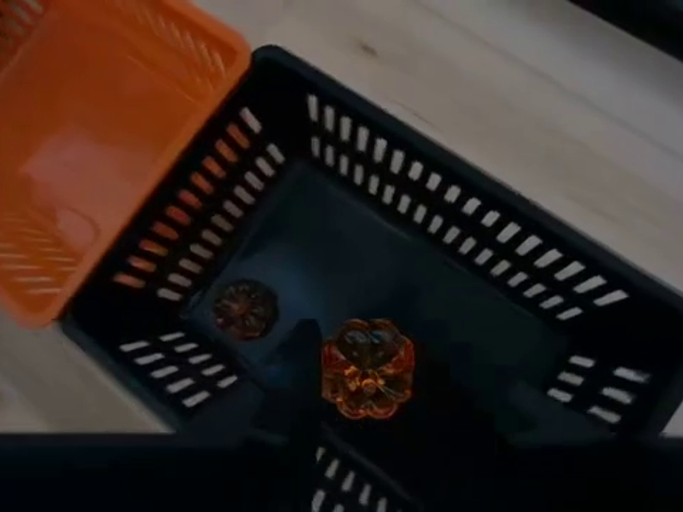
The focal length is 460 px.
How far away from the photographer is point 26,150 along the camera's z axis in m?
0.210

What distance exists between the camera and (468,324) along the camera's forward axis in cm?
17.9

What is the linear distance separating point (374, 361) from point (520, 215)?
0.214ft

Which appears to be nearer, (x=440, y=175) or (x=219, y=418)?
(x=219, y=418)

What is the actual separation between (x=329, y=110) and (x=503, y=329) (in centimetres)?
10.3

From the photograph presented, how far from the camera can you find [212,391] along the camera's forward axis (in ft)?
0.507

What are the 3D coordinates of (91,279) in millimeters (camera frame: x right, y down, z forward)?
(-78, 7, 139)

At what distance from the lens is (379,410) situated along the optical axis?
0.337ft

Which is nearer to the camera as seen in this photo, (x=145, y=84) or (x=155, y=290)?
(x=155, y=290)

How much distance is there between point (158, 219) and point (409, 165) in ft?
0.275

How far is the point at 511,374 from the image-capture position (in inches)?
6.89

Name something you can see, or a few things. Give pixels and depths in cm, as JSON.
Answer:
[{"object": "orange pumpkin trinket", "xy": [364, 366], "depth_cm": 10.1}]

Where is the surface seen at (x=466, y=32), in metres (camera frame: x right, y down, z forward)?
(0.054, -0.098, 0.206)

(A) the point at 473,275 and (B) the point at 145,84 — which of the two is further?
(B) the point at 145,84

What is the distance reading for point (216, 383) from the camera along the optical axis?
0.533 feet

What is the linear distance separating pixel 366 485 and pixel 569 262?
0.105m

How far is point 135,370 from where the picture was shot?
0.452 feet

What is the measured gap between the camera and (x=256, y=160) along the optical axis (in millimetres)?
177
